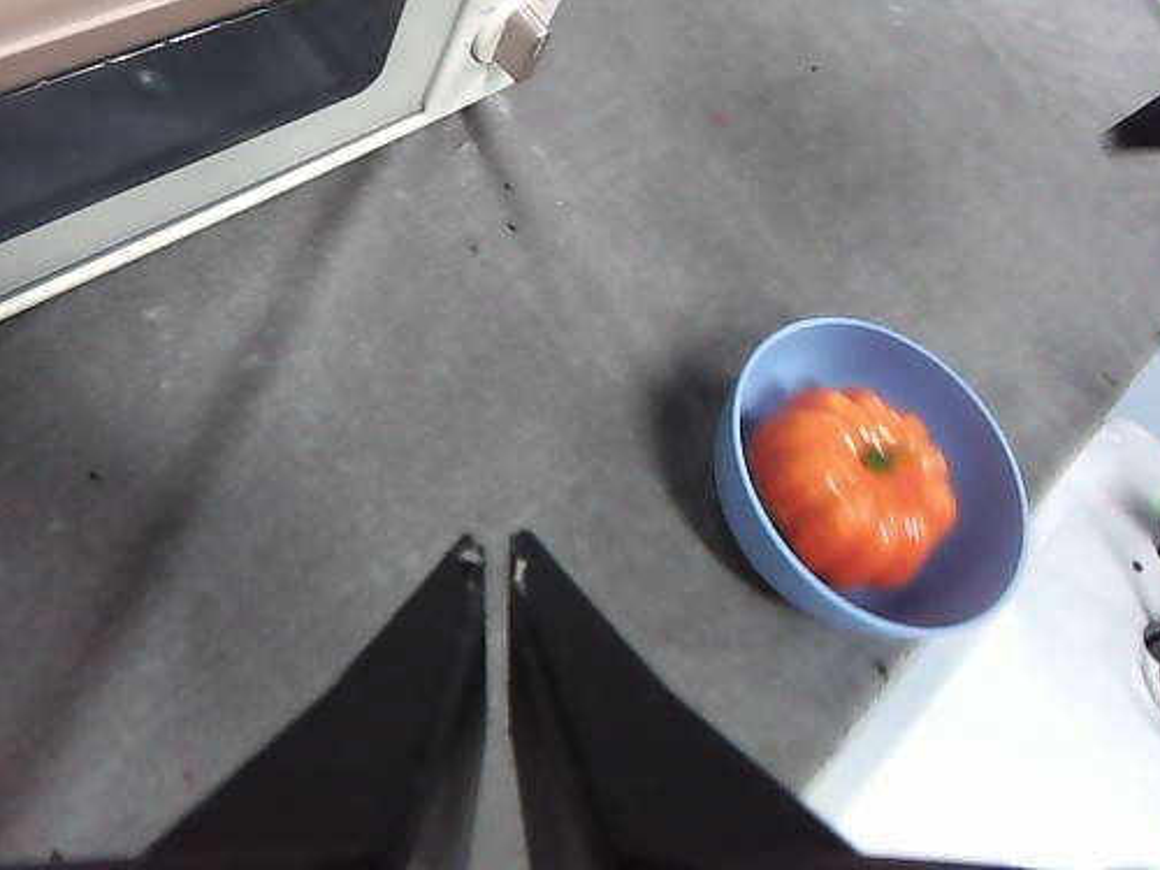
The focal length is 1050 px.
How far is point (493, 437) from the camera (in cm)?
44.4
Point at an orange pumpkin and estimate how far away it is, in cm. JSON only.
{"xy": [847, 469], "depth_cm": 43.9}
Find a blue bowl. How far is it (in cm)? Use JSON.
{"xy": [973, 569], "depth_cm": 44.2}
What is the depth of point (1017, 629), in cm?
48.4
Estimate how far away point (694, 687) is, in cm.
42.1
